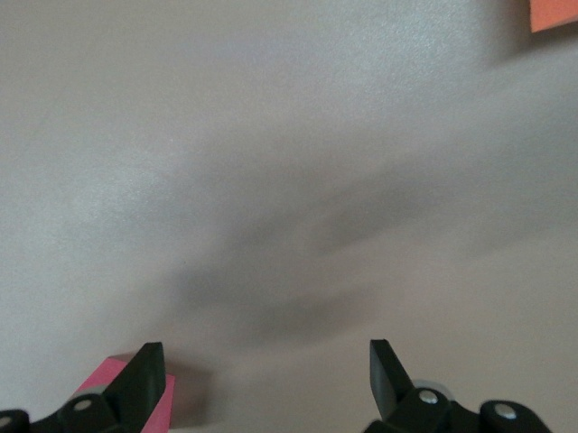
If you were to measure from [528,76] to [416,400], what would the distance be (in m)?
0.183

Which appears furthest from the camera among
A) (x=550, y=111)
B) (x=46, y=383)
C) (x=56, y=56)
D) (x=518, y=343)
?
(x=46, y=383)

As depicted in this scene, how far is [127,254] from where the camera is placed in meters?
0.252

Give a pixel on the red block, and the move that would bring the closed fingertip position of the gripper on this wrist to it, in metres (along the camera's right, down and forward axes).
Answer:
(161, 415), offset (-0.089, 0.092, 0.102)

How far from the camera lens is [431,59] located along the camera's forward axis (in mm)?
193

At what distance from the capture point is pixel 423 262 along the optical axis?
229mm

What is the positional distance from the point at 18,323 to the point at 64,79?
0.203 m

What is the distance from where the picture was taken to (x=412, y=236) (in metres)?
0.225

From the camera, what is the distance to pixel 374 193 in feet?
0.719

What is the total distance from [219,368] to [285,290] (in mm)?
90

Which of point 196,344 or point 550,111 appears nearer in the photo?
point 550,111

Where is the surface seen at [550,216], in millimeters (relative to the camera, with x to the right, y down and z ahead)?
(158, -1, 211)

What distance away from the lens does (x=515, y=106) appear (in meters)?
0.195

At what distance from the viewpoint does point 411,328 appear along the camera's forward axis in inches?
9.63

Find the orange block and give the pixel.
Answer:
(554, 12)

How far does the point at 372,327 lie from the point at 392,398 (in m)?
0.136

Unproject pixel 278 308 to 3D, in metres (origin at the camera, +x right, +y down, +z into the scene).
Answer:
(-0.009, 0.065, 0.252)

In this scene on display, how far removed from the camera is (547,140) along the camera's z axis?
0.198 m

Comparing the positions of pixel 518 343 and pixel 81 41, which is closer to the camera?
pixel 81 41
